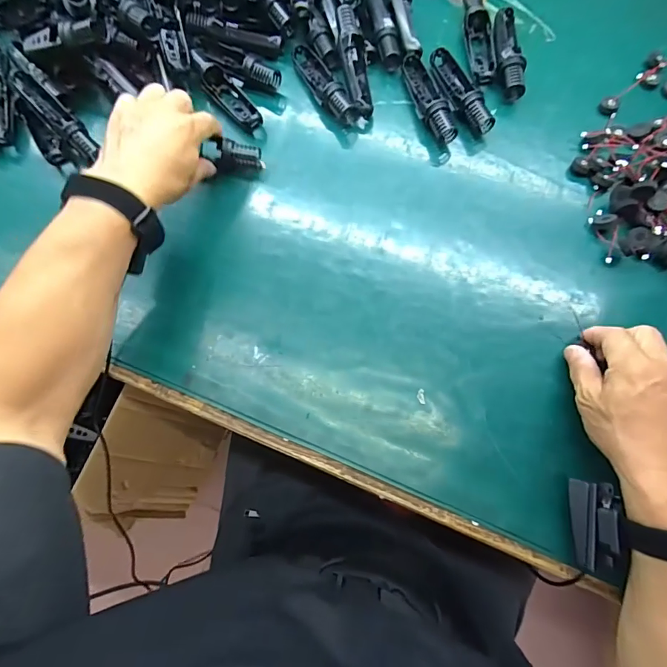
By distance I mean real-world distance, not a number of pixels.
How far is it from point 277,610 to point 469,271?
13.82 inches

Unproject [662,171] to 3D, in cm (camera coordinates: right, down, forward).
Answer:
(33.7, -16.7, 41.1)

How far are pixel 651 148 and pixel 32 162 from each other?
2.359 ft

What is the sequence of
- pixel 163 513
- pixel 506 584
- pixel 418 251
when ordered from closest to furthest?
pixel 418 251 → pixel 506 584 → pixel 163 513

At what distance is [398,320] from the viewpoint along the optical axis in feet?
1.37

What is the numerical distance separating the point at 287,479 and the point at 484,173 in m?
0.47

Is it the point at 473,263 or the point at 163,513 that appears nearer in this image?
the point at 473,263

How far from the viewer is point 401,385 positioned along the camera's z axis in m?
0.40

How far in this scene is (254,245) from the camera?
17.90 inches

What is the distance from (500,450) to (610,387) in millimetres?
109

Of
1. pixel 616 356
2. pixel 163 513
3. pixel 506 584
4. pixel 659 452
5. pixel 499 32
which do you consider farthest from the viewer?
pixel 163 513

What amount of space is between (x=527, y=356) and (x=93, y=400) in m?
0.67

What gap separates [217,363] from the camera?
420 millimetres

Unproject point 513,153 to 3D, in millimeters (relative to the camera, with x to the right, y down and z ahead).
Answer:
(209, -210, 471)

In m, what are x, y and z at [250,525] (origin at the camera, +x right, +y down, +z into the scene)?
(-0.107, 0.249, 0.535)

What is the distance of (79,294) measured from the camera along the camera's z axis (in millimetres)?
321

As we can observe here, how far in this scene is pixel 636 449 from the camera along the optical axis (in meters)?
0.30

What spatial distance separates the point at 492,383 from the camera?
0.40m

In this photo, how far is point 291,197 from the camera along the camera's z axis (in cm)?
47.1

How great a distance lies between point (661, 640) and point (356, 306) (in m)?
0.35

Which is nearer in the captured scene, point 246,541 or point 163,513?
point 246,541

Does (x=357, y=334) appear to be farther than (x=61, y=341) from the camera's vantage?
Yes

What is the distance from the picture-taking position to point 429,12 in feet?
1.73
